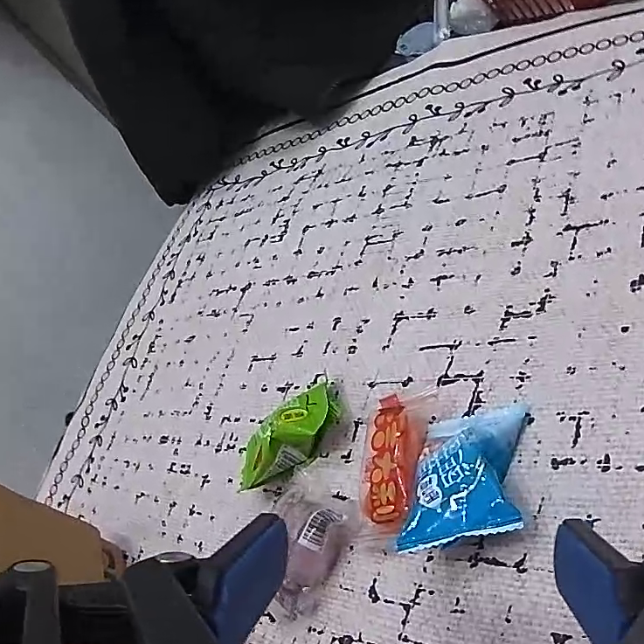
**Question:** If a sideways scanning beam hits the blue packet at (462, 481) after the purple wrapper, is it travelling toward the right or left?
**Answer:** Right.

**Question:** If the image is given a quarter turn counterclockwise, would the blue packet at (462, 481) end up below or above the purple wrapper?
**Answer:** Above.

